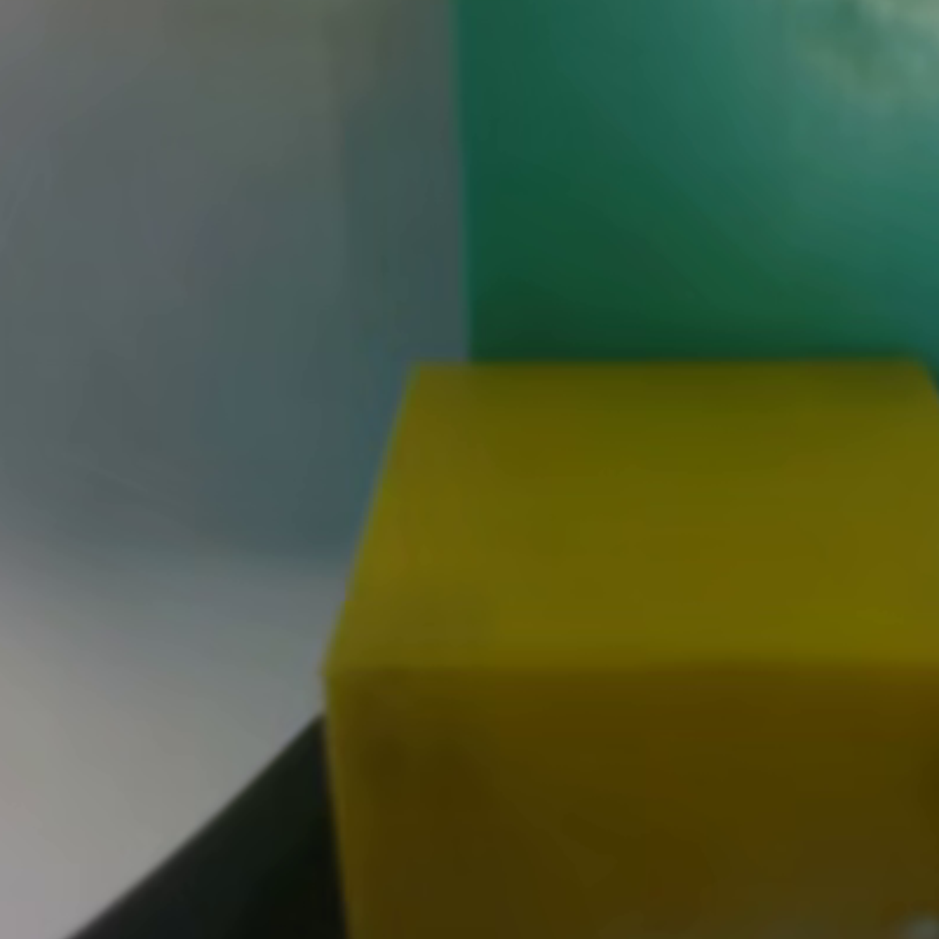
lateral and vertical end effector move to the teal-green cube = 0 cm right, 6 cm up.
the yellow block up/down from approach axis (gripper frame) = 3 cm up.
